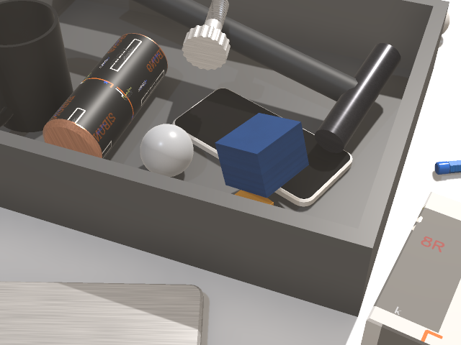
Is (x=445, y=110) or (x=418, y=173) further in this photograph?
(x=445, y=110)

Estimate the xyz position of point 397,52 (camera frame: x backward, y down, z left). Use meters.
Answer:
(-0.624, -0.104, -0.144)

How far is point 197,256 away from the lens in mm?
516

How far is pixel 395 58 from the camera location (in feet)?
2.04

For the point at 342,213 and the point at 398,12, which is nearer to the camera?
the point at 342,213

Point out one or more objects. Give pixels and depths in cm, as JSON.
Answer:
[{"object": "block", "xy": [262, 154], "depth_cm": 50.8}, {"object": "ball", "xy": [166, 150], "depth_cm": 55.7}]

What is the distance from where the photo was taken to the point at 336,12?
2.214ft

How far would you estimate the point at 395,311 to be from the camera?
253 millimetres

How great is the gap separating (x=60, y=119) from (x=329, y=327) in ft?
0.84

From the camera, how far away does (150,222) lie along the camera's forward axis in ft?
1.67

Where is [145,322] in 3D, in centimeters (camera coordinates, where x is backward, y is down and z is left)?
(-47.9, 10.0, 5.7)

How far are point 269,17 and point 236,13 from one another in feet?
0.11

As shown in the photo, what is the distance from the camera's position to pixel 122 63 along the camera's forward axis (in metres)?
0.61

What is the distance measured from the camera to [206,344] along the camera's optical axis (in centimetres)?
48.0

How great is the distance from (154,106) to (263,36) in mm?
116

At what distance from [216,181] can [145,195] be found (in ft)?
0.34

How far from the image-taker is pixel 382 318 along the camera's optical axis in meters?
0.25

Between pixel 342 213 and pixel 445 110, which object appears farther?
pixel 445 110
